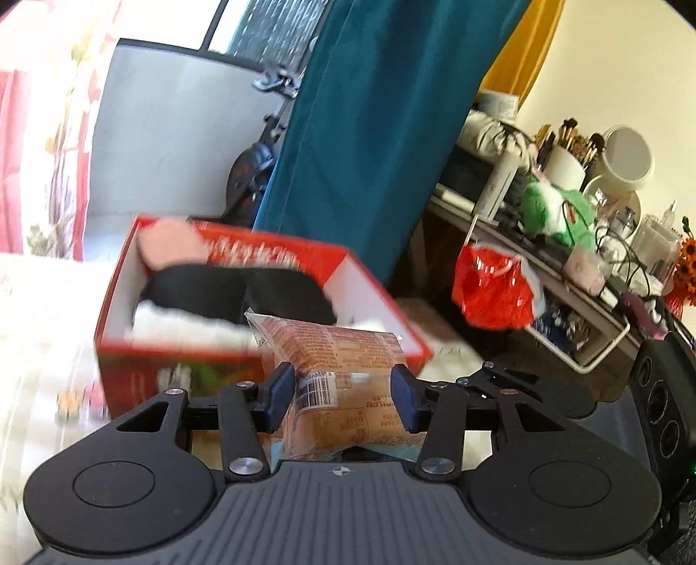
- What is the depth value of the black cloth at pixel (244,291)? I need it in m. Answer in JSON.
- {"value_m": 0.327}
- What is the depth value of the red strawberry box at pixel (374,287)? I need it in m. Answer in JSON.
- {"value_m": 0.415}
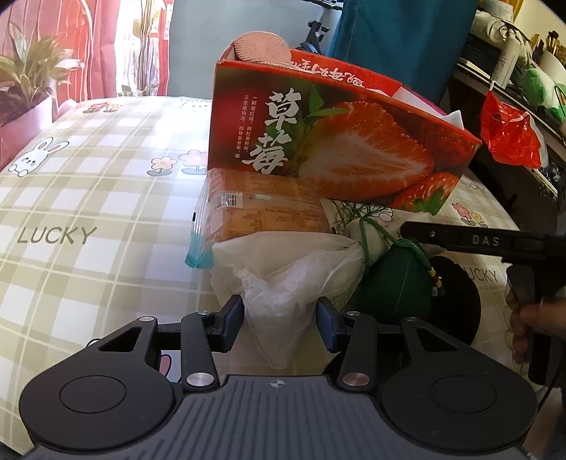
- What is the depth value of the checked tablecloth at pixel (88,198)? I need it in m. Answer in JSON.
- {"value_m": 0.213}
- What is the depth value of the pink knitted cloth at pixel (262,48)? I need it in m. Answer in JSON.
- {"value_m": 0.289}
